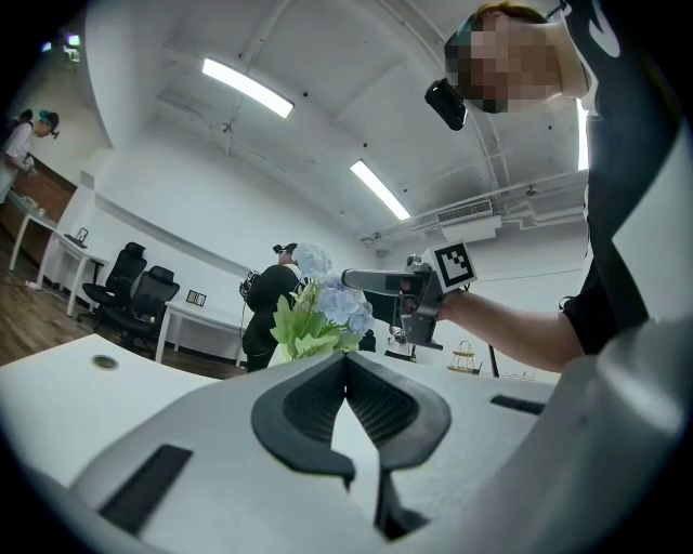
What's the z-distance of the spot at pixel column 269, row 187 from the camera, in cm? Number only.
256.1
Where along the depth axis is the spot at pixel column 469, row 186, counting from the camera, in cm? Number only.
212.0
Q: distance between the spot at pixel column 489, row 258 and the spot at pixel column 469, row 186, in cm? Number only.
130.0
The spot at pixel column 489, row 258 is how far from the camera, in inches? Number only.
92.4
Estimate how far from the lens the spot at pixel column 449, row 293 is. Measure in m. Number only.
0.210
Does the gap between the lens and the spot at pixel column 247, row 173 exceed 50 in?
yes
